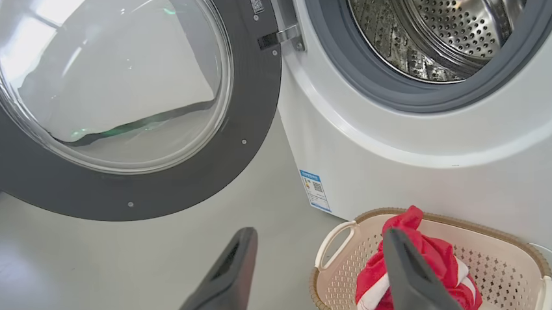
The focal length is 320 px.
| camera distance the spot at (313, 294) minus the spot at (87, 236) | -586 mm |
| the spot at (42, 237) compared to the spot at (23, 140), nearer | the spot at (23, 140) |
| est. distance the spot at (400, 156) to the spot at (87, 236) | 966 mm |
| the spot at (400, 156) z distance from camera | 490 mm |
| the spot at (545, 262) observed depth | 352 mm |
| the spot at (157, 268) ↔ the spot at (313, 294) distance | 496 mm |
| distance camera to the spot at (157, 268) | 785 mm |
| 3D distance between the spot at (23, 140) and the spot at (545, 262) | 670 mm |
